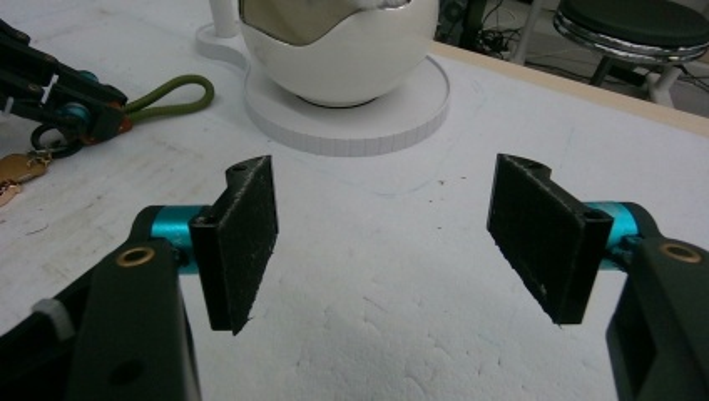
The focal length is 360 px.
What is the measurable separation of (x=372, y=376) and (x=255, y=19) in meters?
0.211

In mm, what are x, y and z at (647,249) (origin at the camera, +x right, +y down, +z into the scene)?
(56, 10, 69)

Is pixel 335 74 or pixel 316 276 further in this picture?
pixel 335 74

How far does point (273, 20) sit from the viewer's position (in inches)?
8.48

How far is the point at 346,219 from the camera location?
21.0 cm

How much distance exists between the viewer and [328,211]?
0.214 metres

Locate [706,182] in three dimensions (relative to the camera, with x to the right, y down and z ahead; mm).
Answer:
(237, -11, 243)

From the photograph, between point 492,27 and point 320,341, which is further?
point 492,27

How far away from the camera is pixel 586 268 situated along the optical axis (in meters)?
0.077

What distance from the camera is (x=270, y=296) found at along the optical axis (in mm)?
175

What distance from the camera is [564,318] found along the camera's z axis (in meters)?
0.082

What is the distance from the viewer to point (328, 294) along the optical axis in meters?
0.177

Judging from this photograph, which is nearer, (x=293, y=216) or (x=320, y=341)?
(x=320, y=341)

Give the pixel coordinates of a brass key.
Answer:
(19,172)

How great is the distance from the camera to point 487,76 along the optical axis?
33.4 centimetres

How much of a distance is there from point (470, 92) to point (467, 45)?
160.3 centimetres

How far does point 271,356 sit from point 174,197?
4.60 inches

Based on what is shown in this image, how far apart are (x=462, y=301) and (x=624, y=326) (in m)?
0.110
